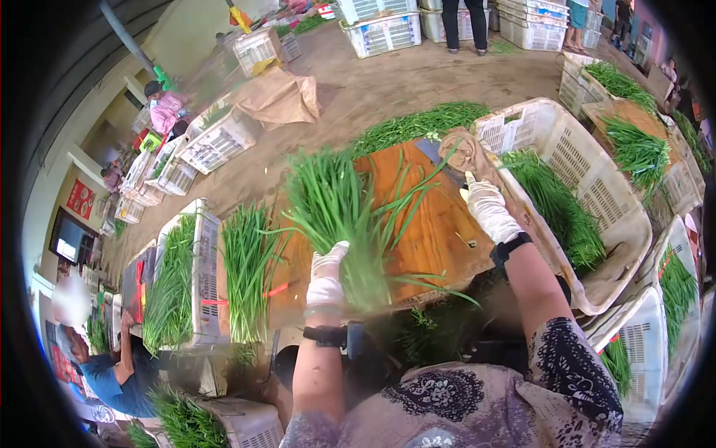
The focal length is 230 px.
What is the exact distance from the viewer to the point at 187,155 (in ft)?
4.122

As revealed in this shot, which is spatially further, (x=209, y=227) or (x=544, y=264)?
(x=209, y=227)

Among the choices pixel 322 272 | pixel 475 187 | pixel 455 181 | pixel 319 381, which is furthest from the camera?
pixel 455 181

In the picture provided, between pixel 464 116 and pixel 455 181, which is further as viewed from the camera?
pixel 464 116

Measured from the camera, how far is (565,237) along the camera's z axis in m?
0.667

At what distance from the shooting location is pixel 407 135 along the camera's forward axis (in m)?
0.984

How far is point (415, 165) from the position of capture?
578mm

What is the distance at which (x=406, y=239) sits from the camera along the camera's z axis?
0.509 metres

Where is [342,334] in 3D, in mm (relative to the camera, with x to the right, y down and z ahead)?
(-53, 191, 364)

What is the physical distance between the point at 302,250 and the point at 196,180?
5.694 feet

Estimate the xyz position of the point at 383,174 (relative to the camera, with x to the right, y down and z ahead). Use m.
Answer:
(0.029, -0.129, 0.588)

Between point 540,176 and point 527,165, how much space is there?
76mm

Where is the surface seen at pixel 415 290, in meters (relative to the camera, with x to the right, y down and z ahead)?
(0.088, 0.137, 0.460)

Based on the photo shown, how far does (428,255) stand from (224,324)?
604 mm

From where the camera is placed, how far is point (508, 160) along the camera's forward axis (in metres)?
0.790

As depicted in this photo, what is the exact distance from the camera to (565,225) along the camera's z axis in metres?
0.676

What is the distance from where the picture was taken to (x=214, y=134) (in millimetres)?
1214

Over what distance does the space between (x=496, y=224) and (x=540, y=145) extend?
0.753 metres

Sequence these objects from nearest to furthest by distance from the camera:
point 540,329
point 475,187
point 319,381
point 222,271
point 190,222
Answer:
point 540,329 → point 319,381 → point 475,187 → point 222,271 → point 190,222

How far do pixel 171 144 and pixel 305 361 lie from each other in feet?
8.376

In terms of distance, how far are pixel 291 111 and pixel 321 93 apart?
0.365 m

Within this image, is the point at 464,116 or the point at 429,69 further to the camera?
the point at 429,69

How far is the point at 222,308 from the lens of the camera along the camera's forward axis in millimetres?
550
